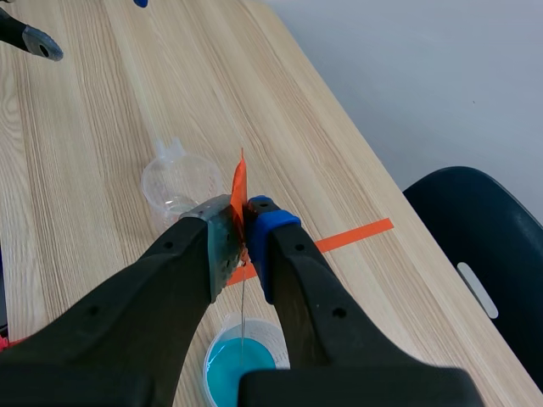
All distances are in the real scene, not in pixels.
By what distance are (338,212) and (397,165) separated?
2.451ft

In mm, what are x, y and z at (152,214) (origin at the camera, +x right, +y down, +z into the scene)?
(-171, 17, 458)

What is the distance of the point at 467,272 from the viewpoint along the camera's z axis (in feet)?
2.043

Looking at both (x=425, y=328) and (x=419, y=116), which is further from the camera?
(x=419, y=116)

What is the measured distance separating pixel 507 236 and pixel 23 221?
0.730m

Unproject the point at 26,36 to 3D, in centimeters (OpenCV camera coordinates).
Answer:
(-20.1, -13.4, 26.4)

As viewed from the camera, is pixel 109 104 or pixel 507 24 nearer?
pixel 109 104

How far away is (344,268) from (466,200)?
284 millimetres

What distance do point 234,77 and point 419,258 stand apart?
0.477 metres

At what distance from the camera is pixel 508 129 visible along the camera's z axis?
962 millimetres

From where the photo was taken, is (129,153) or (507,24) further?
(507,24)

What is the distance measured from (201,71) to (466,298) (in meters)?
0.613

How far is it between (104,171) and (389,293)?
1.479ft

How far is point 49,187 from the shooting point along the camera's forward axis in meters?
0.439

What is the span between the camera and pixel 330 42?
0.896 meters

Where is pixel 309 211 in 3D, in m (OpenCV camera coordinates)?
(0.052, 0.016, 0.531)

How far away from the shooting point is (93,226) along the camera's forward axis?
42.7 centimetres

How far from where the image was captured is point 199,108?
588 millimetres

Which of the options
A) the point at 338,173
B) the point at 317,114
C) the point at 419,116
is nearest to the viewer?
the point at 338,173

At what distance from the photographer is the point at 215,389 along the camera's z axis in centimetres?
36.2

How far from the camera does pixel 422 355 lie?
0.451m

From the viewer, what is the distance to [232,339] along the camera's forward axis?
0.386 meters

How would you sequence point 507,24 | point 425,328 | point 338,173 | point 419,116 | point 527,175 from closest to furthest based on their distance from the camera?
point 425,328 → point 338,173 → point 507,24 → point 419,116 → point 527,175
